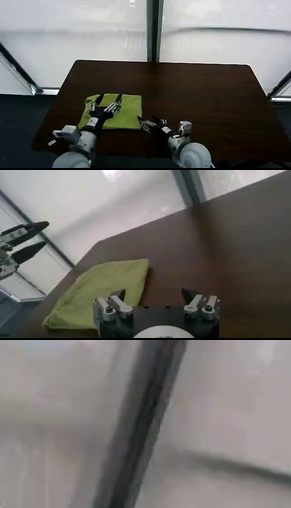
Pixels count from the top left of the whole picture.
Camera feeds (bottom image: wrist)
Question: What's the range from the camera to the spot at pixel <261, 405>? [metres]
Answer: It's 0.865 metres away.

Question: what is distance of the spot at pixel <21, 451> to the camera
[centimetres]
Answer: Approximately 75.6 centimetres.

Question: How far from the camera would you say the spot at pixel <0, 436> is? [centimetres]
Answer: About 73.7 centimetres from the camera.

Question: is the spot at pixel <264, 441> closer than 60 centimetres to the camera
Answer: No

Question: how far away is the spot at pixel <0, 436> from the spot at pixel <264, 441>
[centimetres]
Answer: approx 59.6 centimetres

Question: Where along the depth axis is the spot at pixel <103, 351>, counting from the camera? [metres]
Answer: 0.752 metres, roughly.

